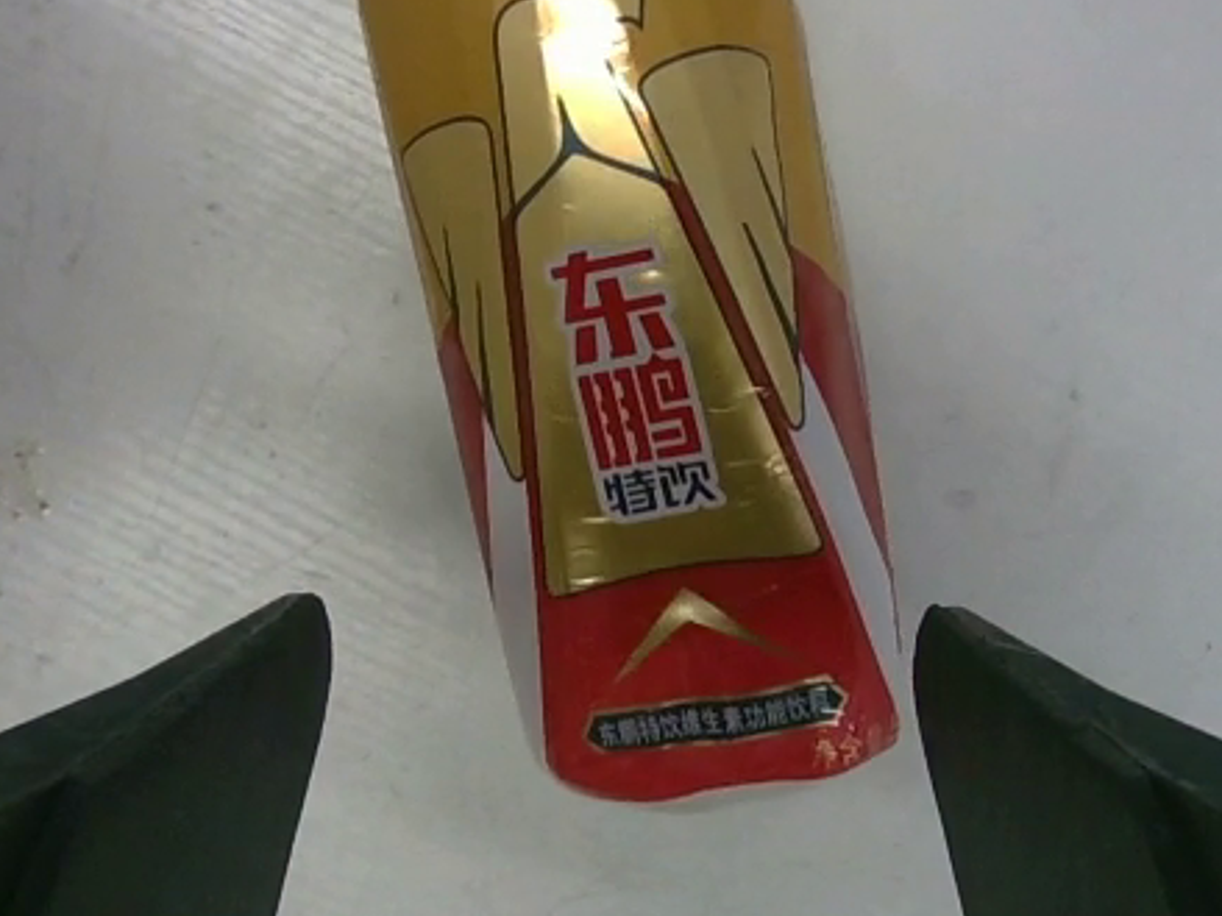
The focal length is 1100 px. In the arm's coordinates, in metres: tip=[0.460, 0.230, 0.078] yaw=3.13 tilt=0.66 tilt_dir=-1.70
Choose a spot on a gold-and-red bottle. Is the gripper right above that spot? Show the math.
Gold-and-red bottle: at (636, 380)
Where the gripper would land: (621, 624)
Error right in the picture: about 0.002 m
Error up in the picture: about 0.033 m
Picture right, in the arm's axes = (cos(yaw), sin(yaw)) = (cos(3.13), sin(3.13)) = (-1.000, 0.012)
Picture up, in the arm's axes = (-sin(yaw), cos(yaw)) = (-0.012, -1.000)
Move = error right * picture right + error up * picture up = 0.002 * (-1.000, 0.012) + 0.033 * (-0.012, -1.000) = (-0.002, -0.033) m
Goal = tip + move = (0.460, 0.230) + (-0.002, -0.033) = (0.458, 0.197) m
Distance to move = sqrt((-0.002)^2 + (-0.033)^2) = 0.033 m
Lined up (within 0.02 m)? 0.033 >= 0.02, so no
